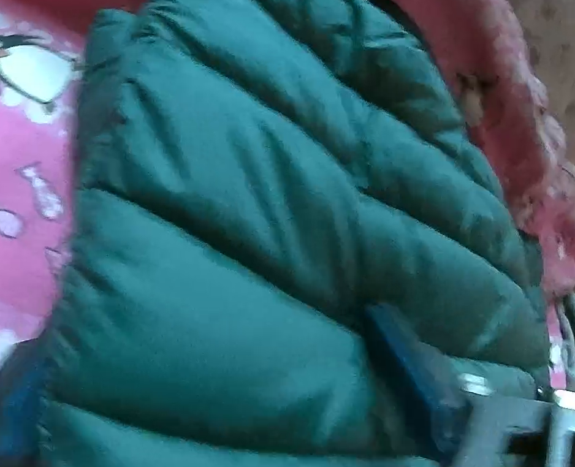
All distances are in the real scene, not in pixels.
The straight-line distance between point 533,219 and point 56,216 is 49cm.
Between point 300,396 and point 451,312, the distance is 7cm.
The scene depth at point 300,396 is 8cm.
